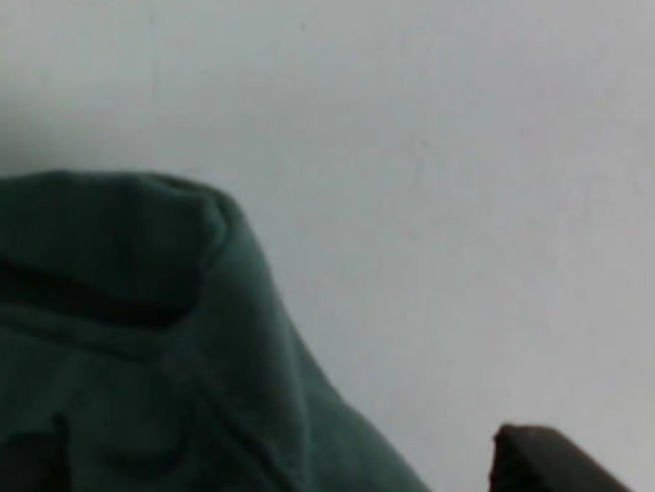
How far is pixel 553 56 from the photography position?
17.0cm

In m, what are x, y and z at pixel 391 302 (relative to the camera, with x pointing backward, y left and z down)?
(-0.165, -0.009, 0.008)

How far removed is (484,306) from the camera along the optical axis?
0.540 feet

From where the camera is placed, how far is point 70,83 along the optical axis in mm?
171

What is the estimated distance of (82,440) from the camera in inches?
6.04

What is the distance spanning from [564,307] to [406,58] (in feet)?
0.142

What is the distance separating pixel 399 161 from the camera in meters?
0.168

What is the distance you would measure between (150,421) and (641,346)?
0.069m

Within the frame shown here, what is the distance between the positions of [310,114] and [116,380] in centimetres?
4.9

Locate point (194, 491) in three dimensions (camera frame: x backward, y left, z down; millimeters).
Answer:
(-153, 18, 33)

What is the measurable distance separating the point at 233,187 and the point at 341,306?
24mm

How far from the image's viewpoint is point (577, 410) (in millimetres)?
162

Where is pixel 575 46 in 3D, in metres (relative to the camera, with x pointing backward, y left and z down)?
(-0.170, -0.037, -0.029)

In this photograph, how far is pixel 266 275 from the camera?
16.0 cm

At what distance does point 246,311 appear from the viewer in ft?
0.507

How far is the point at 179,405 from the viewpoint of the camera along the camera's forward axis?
154 mm
